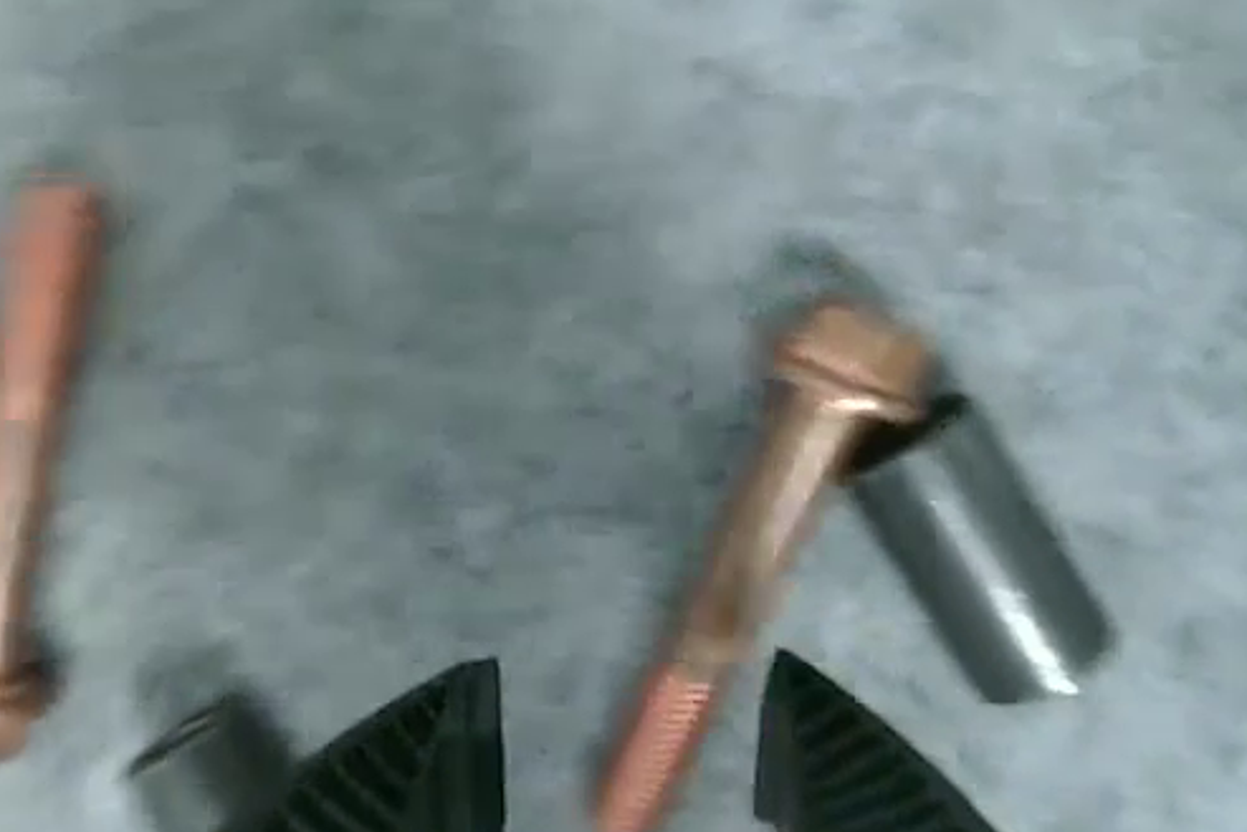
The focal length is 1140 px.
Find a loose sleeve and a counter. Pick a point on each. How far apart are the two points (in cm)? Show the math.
Loose sleeve: pixel (977, 557), depth ≈ 12.9 cm
Counter: pixel (522, 120), depth ≈ 13.9 cm
Difference across the image ≈ 7.4 cm
Depth difference = 13.9 - 12.9 = 1.0 cm
Distance = √(difference across the image² + depth difference²) = √(7.4² + 1.0²) = 7.5 cm
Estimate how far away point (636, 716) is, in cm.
14.6
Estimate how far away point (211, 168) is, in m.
0.14
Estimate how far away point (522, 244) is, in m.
0.14
